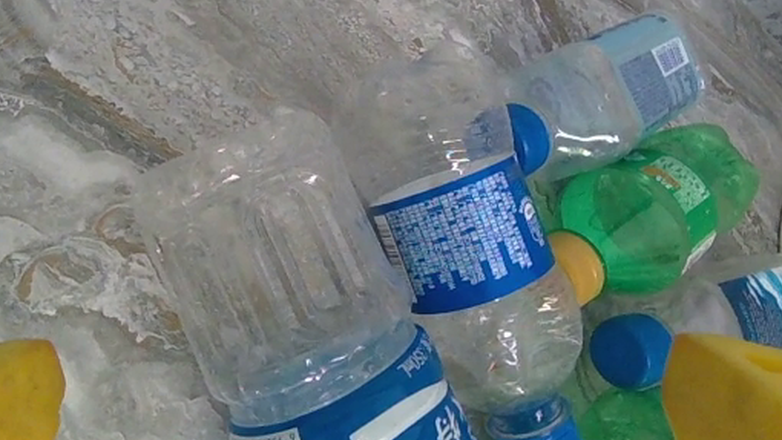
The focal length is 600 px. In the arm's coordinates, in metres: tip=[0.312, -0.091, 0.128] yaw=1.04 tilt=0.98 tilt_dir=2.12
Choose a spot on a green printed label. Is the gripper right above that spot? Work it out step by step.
Green printed label: at (666, 167)
Where the gripper would land: (145, 375)
Gap right in the picture: about 0.204 m
Gap up in the picture: about 0.087 m
Picture right, in the arm's axes = (cos(yaw), sin(yaw)) = (cos(1.04), sin(1.04)) = (0.506, 0.862)
Picture up, in the arm's axes = (-sin(yaw), cos(yaw)) = (-0.862, 0.506)
Move = gap right * picture right + gap up * picture up = 0.204 * (0.506, 0.862) + 0.087 * (-0.862, 0.506) = (0.028, 0.220) m
Goal = tip + move = (0.312, -0.091) + (0.028, 0.220) = (0.340, 0.129) m
Distance to move = sqrt(0.028^2 + 0.220^2) = 0.222 m
Lined up (within 0.02 m)? 0.222 >= 0.02, so no
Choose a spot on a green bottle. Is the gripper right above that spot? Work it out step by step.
Green bottle: at (641, 216)
Where the gripper would land: (145, 375)
Gap right in the picture: about 0.183 m
Gap up in the picture: about 0.062 m
Picture right, in the arm's axes = (cos(yaw), sin(yaw)) = (cos(1.04), sin(1.04)) = (0.506, 0.862)
Picture up, in the arm's axes = (-sin(yaw), cos(yaw)) = (-0.862, 0.506)
Move = gap right * picture right + gap up * picture up = 0.183 * (0.506, 0.862) + 0.062 * (-0.862, 0.506) = (0.039, 0.189) m
Goal = tip + move = (0.312, -0.091) + (0.039, 0.189) = (0.351, 0.098) m
Distance to move = sqrt(0.039^2 + 0.189^2) = 0.193 m
Lined up (within 0.02 m)? 0.193 >= 0.02, so no
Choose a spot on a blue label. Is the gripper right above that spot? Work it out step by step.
Blue label: at (468, 239)
Where the gripper would land: (145, 375)
Gap right in the picture: about 0.084 m
Gap up in the picture: about 0.041 m
Picture right, in the arm's axes = (cos(yaw), sin(yaw)) = (cos(1.04), sin(1.04)) = (0.506, 0.862)
Picture up, in the arm's axes = (-sin(yaw), cos(yaw)) = (-0.862, 0.506)
Move = gap right * picture right + gap up * picture up = 0.084 * (0.506, 0.862) + 0.041 * (-0.862, 0.506) = (0.007, 0.093) m
Goal = tip + move = (0.312, -0.091) + (0.007, 0.093) = (0.319, 0.002) m
Distance to move = sqrt(0.007^2 + 0.093^2) = 0.093 m
Lined up (within 0.02 m)? 0.093 >= 0.02, so no
